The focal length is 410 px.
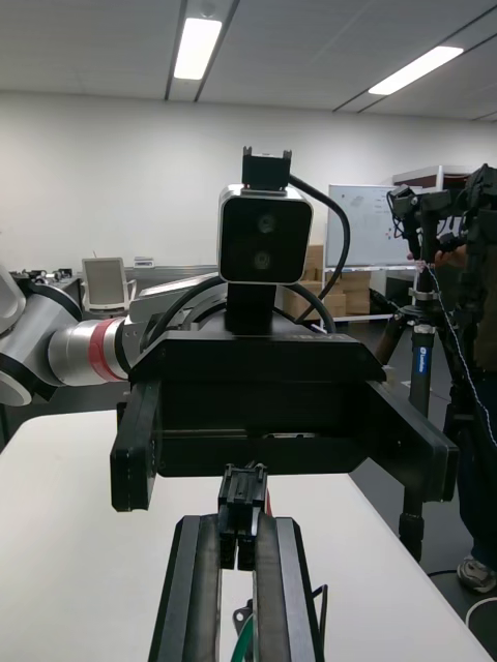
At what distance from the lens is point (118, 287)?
14.887 ft

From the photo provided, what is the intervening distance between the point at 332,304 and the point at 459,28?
2.977m

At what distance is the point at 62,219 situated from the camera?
16.182ft

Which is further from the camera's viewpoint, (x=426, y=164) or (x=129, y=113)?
(x=426, y=164)

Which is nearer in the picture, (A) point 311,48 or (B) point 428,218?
(B) point 428,218

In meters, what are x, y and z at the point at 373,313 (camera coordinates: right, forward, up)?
(1.771, 5.522, 0.247)

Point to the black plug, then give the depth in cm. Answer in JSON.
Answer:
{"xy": [240, 502], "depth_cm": 10.0}

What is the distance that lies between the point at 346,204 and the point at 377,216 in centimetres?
42.1

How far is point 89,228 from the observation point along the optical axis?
5014mm

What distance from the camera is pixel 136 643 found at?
1.550ft

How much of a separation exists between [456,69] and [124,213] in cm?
407.3

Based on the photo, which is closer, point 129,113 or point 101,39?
point 101,39

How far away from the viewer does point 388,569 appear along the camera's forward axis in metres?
0.594

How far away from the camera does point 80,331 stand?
38.1 centimetres

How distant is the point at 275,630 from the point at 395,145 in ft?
21.652

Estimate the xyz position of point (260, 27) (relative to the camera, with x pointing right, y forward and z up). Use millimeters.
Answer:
(154, 3519, 2670)

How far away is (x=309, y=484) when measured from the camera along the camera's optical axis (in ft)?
2.615

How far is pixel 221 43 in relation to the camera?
3.791 metres
